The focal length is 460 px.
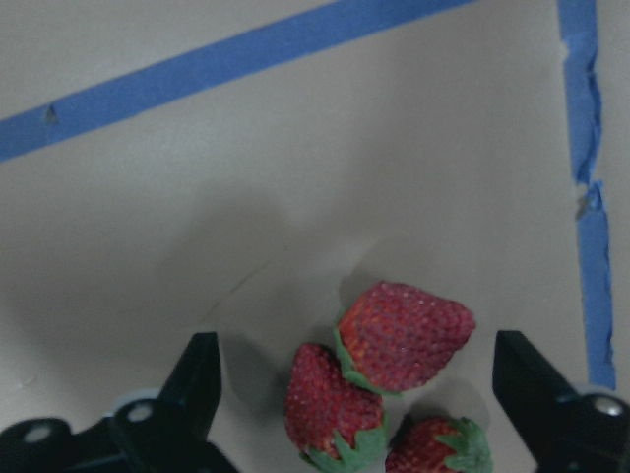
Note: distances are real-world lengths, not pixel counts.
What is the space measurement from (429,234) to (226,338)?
0.237 feet

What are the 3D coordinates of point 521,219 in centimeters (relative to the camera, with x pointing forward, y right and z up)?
(13.9, 6.0, 0.5)

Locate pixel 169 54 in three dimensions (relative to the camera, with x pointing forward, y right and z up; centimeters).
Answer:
(11.5, -3.8, 4.5)

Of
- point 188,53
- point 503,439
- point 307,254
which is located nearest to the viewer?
point 188,53

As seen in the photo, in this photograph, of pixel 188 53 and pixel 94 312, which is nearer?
pixel 188 53

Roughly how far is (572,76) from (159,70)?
4.28 inches

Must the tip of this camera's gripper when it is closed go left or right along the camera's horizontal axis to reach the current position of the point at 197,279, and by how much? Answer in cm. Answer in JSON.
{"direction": "left", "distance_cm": 5.0}

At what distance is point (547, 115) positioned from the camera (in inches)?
5.01

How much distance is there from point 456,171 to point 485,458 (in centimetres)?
9.6

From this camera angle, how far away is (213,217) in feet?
0.434

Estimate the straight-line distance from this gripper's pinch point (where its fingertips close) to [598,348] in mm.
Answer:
85

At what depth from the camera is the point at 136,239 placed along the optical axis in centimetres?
13.3

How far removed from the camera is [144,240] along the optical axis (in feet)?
0.438

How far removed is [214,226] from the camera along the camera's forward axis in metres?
0.133

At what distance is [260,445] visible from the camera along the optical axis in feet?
0.548

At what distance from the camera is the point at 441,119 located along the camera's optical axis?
12.6 cm

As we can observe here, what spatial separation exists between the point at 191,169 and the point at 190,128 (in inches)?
0.44

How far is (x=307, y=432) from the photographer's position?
13.4cm

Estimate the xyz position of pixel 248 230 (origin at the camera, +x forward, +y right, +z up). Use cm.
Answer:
(13.5, -2.2, 0.1)

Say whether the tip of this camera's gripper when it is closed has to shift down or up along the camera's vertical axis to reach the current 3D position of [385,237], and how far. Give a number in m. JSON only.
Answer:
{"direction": "up", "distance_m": 0.038}

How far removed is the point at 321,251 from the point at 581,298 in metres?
0.088

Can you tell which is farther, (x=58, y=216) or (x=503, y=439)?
(x=503, y=439)

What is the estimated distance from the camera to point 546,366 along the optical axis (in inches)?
4.68

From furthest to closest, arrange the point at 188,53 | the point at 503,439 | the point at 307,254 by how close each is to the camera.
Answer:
1. the point at 503,439
2. the point at 307,254
3. the point at 188,53

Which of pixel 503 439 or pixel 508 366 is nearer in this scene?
pixel 508 366

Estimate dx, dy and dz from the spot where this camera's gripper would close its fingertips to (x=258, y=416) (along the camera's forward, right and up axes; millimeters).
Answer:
(3, -34, -25)

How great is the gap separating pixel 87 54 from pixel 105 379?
3.96 inches
